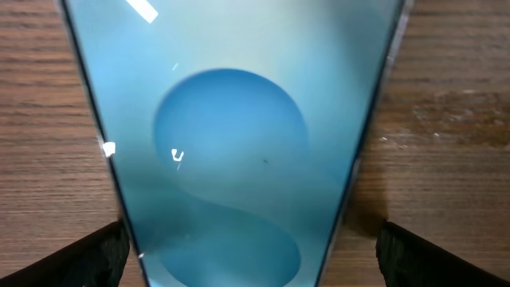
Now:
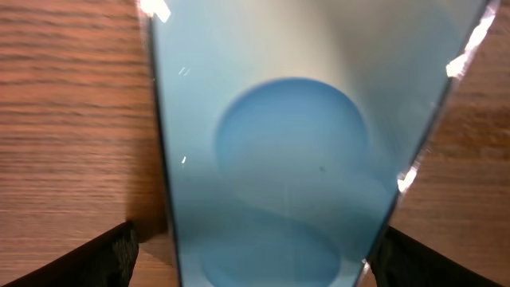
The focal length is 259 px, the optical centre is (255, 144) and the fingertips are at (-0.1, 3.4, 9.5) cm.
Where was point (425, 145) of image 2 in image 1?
[369, 133]
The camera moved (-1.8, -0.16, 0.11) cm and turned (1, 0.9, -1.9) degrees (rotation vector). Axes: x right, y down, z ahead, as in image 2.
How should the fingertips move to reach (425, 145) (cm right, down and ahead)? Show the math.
Same point in image 1: (369, 133)
Lens distortion: small
Without the rotation = (369, 133) rotated by (-1, -0.9, 1.9) degrees = (364, 141)
Parallax in x = 364 - 425 = -61 px
Pixels from centre = 364 - 255 = 109 px
Depth = (focal length · move right - pixels from centre · move ahead) / parallax = (259 · (-1.8) - 109 · 0.11) / (-61) = (-466.2 - 11.99) / (-61) = -478.19 / (-61) = 7.8 cm
Right of the camera = (x - centre x) · depth / focal length = (425 - 255) · 7.8 / 259 = 5.1 cm
Down from the camera = (y - centre y) · depth / focal length = (145 - 144) · 7.8 / 259 = 0.0 cm
Offset = (right, down, depth) - fingertips = (5.1, 0.0, 7.8) - (-0.1, 3.4, 9.5) = (5.2, -3.4, -1.7) cm
Is that point where the fingertips would close? no
